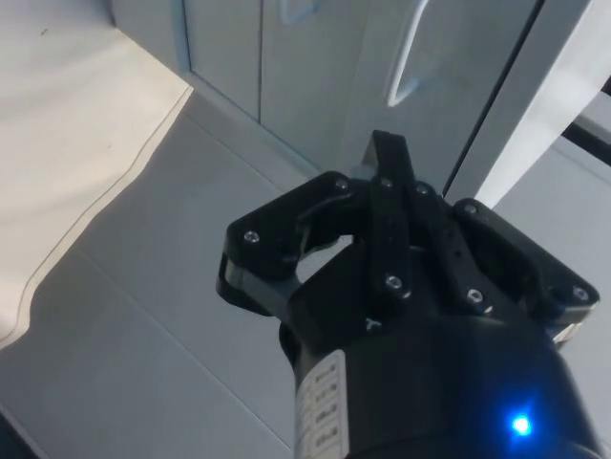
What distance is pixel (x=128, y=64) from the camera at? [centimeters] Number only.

54.9

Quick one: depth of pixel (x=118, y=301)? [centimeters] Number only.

130.8

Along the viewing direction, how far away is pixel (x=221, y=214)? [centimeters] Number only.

128.3

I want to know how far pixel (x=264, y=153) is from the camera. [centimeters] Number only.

127.5

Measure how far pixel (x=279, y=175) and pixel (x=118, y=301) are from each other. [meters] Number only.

0.459

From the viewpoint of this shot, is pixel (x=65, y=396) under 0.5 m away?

No.

